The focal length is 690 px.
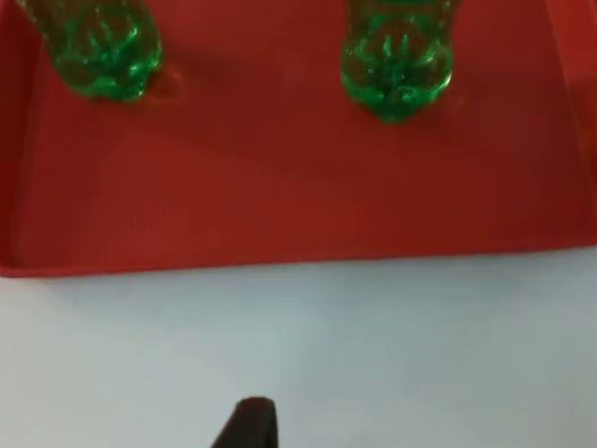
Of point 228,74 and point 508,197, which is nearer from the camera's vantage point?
point 508,197

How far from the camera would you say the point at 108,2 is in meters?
0.367

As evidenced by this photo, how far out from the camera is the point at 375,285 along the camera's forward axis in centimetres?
36.5

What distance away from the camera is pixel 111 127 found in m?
0.416

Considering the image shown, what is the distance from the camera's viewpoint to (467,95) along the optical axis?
412mm

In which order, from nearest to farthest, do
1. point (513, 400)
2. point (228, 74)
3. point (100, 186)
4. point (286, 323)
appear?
point (513, 400) < point (286, 323) < point (100, 186) < point (228, 74)

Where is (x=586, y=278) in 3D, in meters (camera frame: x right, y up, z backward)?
(0.149, -0.028, -0.359)

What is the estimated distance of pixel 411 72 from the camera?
0.376m

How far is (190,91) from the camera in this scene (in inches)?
16.73

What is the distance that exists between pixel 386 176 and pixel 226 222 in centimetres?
9.4

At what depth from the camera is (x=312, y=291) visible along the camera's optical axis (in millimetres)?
365

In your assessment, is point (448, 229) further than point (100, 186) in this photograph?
No

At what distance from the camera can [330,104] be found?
0.415 meters

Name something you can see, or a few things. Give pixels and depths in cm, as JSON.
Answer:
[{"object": "tray", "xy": [287, 224], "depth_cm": 38.0}]

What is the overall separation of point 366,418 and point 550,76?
0.229m

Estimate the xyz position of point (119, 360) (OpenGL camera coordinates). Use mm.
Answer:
(-92, -70, -355)

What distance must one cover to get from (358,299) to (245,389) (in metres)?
0.074

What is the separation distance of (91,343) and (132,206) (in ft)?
0.260
